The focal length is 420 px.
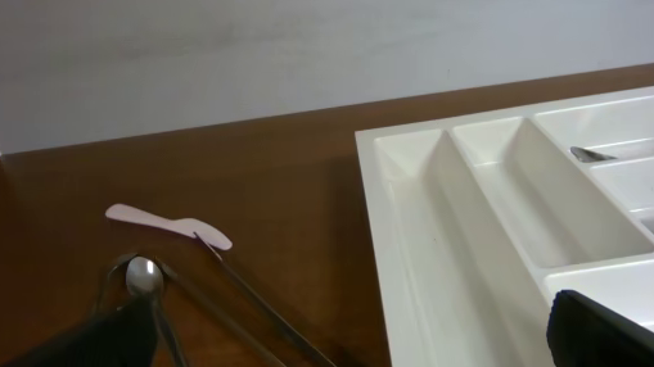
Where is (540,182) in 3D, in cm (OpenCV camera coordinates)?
(19.9, -0.1, 37.6)

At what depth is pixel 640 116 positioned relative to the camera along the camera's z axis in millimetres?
399

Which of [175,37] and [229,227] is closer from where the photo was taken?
[229,227]

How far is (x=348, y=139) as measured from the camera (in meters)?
0.534

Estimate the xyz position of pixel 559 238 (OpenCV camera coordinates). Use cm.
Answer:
(19.0, 4.5, 33.0)

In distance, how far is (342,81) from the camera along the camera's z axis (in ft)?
1.978

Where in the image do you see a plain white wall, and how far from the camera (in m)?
[327,25], 0.561 m

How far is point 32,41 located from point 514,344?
2.248 ft

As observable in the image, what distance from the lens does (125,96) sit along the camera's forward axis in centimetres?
62.4

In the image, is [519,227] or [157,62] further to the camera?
[157,62]

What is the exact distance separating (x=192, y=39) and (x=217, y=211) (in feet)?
0.887

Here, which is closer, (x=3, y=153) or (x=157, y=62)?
(x=157, y=62)

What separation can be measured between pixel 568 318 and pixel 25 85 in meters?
0.742

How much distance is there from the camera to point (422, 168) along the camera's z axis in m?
0.428

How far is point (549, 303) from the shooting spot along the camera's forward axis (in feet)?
0.762

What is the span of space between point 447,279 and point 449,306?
0.026 meters

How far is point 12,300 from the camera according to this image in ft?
1.281

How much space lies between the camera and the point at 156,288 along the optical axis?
1.175 feet
